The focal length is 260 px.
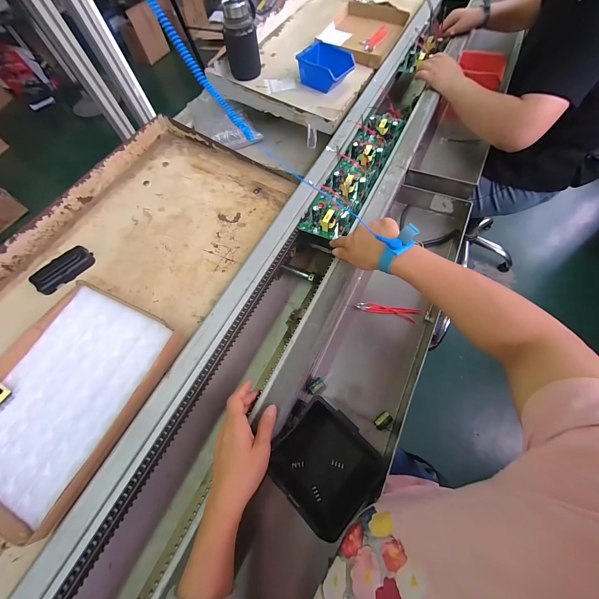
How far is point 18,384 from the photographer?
420mm

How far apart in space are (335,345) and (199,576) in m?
0.34

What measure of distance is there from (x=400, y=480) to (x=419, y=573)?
0.992 ft

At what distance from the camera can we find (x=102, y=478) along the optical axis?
0.36 metres

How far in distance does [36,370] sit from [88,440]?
0.521ft

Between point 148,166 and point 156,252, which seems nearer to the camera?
point 156,252

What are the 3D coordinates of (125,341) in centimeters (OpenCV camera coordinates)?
(-29.4, 7.1, 44.1)

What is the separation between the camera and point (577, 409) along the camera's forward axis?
20.4 cm

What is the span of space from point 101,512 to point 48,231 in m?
0.53

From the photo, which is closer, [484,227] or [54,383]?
[54,383]

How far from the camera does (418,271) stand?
35.9 cm

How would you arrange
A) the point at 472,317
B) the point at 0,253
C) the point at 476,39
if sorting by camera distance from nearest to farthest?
1. the point at 472,317
2. the point at 0,253
3. the point at 476,39

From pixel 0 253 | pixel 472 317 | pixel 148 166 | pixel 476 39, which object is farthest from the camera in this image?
pixel 476 39

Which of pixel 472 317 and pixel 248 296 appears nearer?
pixel 472 317

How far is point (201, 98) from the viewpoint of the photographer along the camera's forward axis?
0.83 m

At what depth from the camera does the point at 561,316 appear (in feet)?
4.62

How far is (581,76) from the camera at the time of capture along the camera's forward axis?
0.53 meters

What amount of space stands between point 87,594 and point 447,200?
926 mm

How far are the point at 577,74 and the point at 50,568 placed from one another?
1188 millimetres

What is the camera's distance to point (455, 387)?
53.1 cm

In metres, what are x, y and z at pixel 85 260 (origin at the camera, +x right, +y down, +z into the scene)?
(-0.422, -0.077, 0.513)

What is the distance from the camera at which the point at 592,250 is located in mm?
1259

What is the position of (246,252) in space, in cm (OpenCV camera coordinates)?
(-11.1, -9.9, 54.6)
